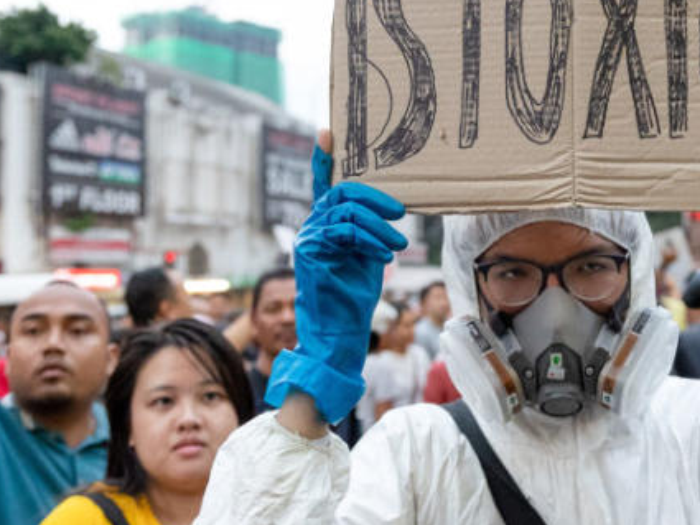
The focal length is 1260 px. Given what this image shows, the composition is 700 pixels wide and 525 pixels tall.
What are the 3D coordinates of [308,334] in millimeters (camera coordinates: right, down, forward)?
(-64, 115, 2064)

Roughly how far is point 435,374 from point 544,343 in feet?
14.7

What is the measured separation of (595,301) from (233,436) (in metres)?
0.77

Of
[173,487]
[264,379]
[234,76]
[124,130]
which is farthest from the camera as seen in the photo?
[234,76]

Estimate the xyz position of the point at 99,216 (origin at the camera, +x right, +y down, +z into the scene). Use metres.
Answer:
(-7.63, -1.46, 40.00)

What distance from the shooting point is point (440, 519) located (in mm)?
2312

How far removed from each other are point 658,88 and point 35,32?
3987 centimetres

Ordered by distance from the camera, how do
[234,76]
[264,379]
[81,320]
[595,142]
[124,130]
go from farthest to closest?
[234,76] > [124,130] > [264,379] > [81,320] > [595,142]

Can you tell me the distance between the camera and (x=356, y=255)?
2.08m

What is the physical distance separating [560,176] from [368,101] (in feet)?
1.18

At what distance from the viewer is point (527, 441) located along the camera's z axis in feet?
7.78

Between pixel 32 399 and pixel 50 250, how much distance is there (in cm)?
3539

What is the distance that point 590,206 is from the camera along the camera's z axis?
2.08 metres

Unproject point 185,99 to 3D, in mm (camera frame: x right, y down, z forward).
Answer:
(-5637, -5644, 44127)

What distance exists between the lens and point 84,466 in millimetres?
3843

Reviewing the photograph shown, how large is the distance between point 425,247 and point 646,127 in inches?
2072

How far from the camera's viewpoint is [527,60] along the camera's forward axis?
2.10 metres

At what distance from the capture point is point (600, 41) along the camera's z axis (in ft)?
6.90

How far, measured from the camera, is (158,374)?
10.2 feet

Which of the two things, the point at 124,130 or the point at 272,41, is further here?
the point at 272,41

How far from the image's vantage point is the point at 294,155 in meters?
49.2

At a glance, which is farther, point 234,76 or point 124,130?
point 234,76

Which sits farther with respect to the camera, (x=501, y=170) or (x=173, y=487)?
(x=173, y=487)
